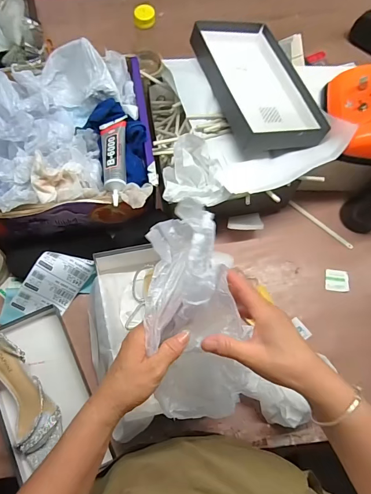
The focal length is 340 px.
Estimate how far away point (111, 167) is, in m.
0.584
